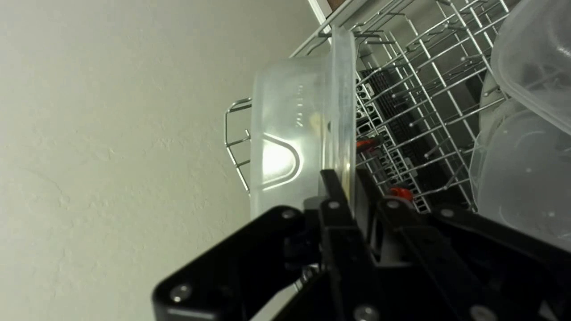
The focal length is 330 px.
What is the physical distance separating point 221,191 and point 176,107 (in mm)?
165

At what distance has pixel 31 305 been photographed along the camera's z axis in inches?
14.71

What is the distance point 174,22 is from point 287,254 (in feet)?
2.023

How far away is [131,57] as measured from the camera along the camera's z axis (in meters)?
0.544

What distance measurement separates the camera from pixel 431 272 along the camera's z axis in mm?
85

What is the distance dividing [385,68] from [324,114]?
1.015 feet

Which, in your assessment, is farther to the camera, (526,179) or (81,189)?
(81,189)

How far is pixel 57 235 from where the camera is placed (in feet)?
1.341

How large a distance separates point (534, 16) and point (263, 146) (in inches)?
10.23

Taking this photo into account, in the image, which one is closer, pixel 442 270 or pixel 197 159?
pixel 442 270

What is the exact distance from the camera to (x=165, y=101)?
1.817 ft

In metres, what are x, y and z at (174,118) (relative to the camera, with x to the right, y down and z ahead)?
(-0.191, -0.072, 0.554)

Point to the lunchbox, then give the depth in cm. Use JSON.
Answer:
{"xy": [285, 120], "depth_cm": 19.2}

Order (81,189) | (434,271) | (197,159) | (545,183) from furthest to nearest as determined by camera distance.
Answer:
(197,159) → (81,189) → (545,183) → (434,271)

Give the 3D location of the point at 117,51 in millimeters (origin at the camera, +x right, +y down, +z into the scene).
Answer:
(-278, -179, 533)

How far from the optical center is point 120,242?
0.446 metres

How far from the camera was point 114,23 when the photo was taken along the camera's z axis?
547 mm

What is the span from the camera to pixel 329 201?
0.133 metres
